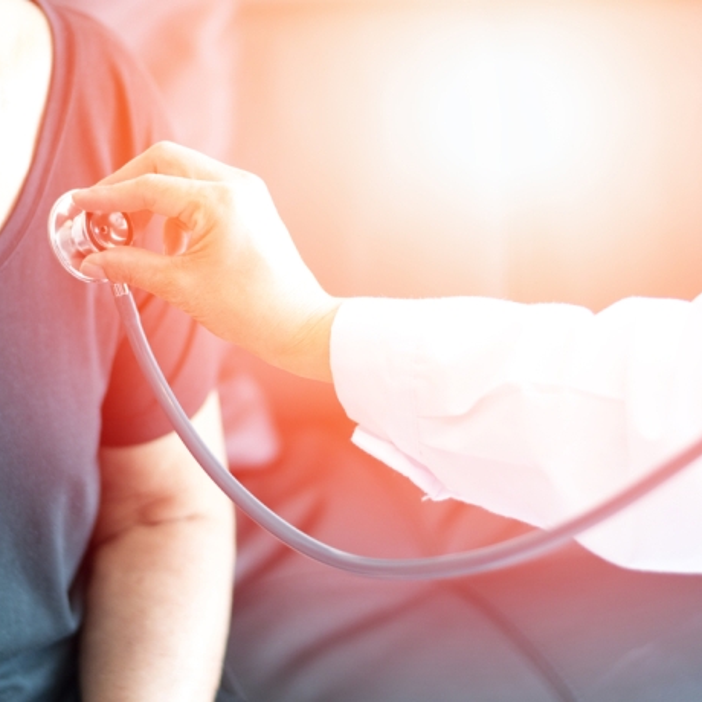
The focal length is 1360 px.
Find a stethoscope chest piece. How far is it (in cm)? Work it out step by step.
Position in the image: (84, 234)
Edges: (48, 235), (132, 232)
Size in the image = √((132 − 48)² + (235 − 232)²) = 84 px
Physical size ≈ 4.4 cm
Depth = focal length × physical size ÷ size in the image = 1360 × 4.4 ÷ 84 = 71.2 cm
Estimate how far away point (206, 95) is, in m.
1.017
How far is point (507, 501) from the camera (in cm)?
75.2
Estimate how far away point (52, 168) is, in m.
0.802
